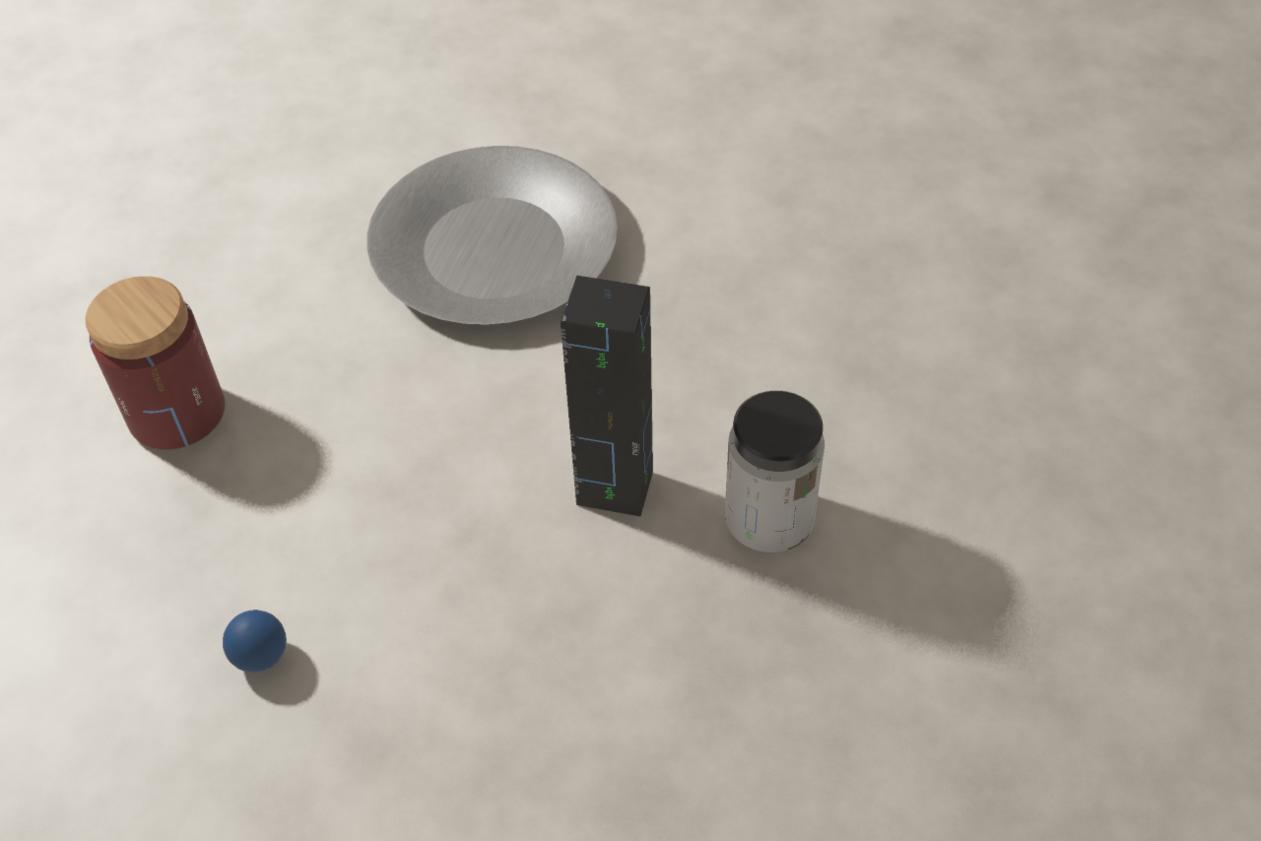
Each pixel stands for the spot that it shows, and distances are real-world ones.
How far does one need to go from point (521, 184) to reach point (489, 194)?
1.07 inches

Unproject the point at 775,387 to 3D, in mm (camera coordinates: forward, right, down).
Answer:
(1089, 105, -24)

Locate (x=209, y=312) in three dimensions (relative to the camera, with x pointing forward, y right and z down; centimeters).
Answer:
(114.6, -32.0, -8.2)

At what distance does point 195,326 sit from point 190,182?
26.4cm

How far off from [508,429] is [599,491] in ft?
0.324

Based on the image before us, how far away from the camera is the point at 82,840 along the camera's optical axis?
0.890 m

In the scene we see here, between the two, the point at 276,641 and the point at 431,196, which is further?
the point at 431,196

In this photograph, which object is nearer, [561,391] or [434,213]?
[561,391]

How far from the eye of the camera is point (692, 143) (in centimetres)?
125.1

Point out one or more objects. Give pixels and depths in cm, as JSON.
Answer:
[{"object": "ball", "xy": [254, 641], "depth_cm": 92.9}, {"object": "jar", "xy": [155, 361], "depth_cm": 99.1}]

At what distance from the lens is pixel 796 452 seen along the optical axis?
3.021ft

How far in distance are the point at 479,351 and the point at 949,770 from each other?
45.3cm

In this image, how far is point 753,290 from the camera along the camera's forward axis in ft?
3.767

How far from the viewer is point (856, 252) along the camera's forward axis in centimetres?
117.0

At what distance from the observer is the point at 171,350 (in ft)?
3.266

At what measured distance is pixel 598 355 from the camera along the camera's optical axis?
89.7 cm

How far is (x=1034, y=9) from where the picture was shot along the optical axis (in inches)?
53.13

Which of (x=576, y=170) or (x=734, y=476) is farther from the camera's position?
(x=576, y=170)
